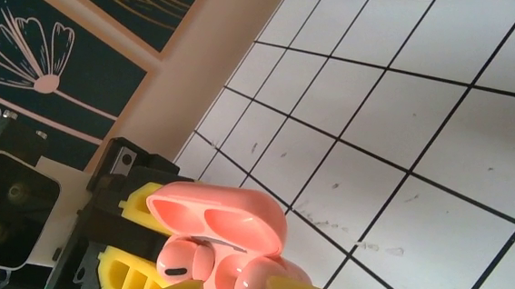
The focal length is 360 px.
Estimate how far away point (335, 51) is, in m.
0.497
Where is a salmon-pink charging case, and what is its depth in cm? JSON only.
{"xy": [227, 241], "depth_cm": 12.2}
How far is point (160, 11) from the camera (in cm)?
65.2
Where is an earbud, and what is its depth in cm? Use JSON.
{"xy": [184, 260], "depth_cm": 12.8}
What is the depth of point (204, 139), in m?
0.646
